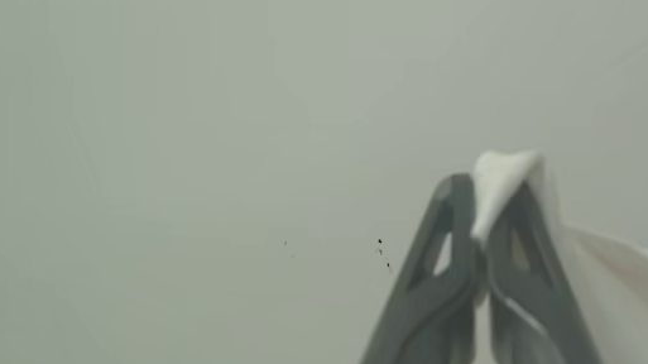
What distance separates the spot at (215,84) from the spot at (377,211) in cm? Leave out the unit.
19.9
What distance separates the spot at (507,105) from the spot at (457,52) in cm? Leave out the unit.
7.7
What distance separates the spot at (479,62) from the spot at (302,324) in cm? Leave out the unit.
31.3
